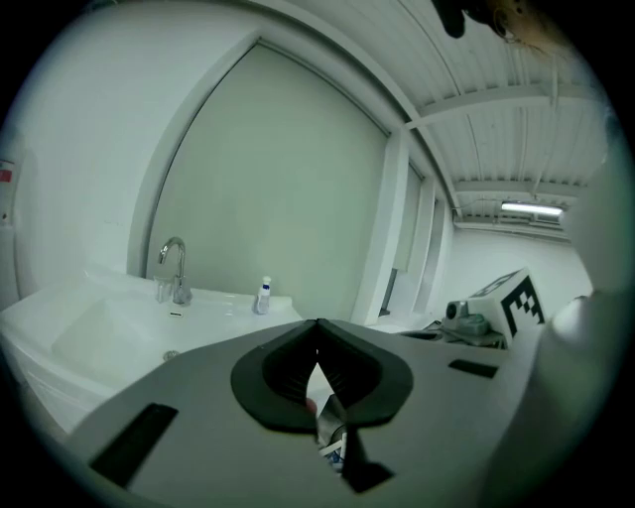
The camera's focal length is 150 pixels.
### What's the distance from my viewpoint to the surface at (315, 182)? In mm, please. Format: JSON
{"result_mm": 897}

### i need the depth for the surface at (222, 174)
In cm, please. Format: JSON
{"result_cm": 61.7}

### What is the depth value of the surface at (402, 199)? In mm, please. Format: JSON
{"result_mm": 1254}

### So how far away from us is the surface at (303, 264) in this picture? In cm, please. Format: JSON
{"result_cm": 93.2}

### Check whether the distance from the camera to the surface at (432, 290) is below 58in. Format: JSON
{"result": false}

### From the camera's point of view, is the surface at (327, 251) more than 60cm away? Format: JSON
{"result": true}

